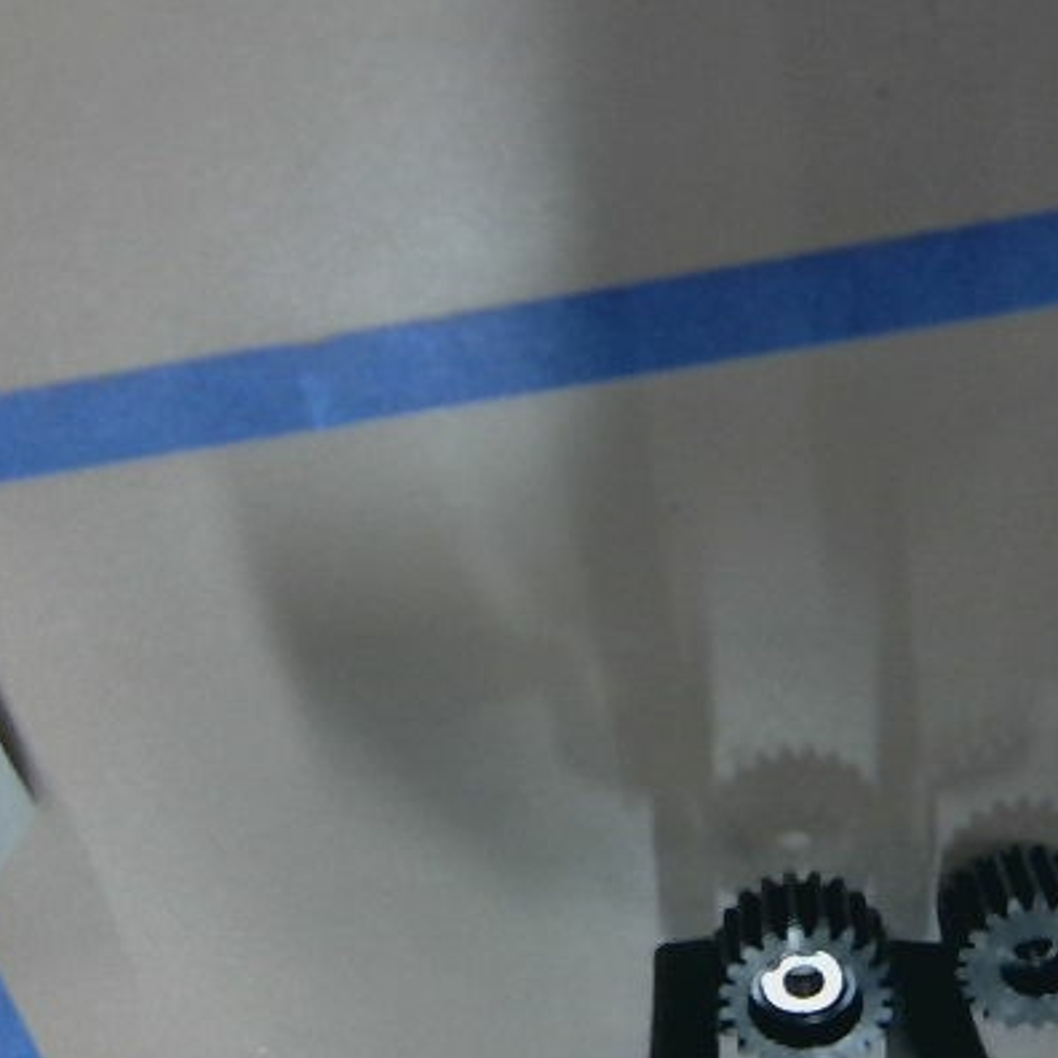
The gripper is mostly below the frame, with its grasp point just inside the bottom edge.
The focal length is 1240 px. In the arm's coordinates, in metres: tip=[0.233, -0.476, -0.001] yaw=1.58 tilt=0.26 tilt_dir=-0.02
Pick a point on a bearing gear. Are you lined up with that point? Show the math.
Bearing gear: at (808, 997)
Where the gripper would land: (800, 1020)
Error right in the image ≈ 0.000 m
Error up in the image ≈ 0.007 m
Image right, in the arm's axes = (cos(yaw), sin(yaw)) = (cos(1.58), sin(1.58)) = (-0.009, 1.000)
Image up, in the arm's axes = (-sin(yaw), cos(yaw)) = (-1.000, -0.009)
Move = error right × image right + error up × image up = 0.000 × (-0.009, 1.000) + 0.007 × (-1.000, -0.009) = (-0.007, 0.000) m
Target = tip + move = (0.233, -0.476) + (-0.007, 0.000) = (0.226, -0.476) m
Length of the move = √((-0.007)² + 0.000²) = 0.007 m
Lined up (within 0.02 m)? 0.007 < 0.02, so yes
